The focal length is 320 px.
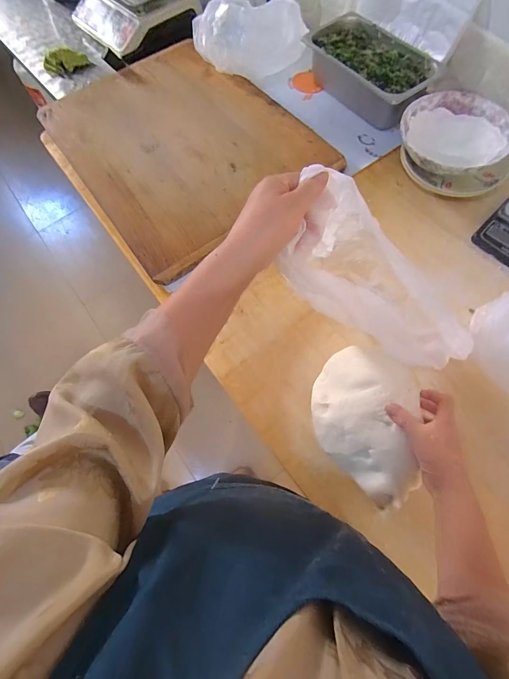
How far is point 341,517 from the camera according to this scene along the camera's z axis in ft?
1.557

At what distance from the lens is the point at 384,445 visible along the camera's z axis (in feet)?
1.359

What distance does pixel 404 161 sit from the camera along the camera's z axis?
677 mm

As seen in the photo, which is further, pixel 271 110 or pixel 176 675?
pixel 271 110

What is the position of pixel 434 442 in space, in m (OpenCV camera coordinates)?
(0.213, 0.122, 0.373)

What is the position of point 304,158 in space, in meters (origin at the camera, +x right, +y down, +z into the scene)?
(0.106, -0.387, 0.676)

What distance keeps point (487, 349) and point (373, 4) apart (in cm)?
84.0

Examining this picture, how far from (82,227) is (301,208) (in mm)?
1653

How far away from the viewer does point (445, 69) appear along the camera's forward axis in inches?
28.10

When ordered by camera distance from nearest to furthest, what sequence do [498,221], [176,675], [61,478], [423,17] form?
[176,675], [61,478], [498,221], [423,17]

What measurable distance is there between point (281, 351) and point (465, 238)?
1.395 feet

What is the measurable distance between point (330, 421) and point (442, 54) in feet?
2.728

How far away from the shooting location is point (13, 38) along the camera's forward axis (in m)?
1.012

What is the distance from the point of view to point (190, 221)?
0.653 m

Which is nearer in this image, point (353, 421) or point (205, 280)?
point (205, 280)

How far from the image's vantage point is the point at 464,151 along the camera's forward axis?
24.73 inches

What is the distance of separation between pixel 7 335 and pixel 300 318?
4.886ft

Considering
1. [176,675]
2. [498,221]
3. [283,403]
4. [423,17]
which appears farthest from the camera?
[423,17]

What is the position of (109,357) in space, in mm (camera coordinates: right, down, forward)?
(-119, 15, 259)

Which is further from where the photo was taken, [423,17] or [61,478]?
[423,17]

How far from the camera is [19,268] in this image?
61.59 inches

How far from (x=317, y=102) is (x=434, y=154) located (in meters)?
0.335

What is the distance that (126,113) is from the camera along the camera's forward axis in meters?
0.760
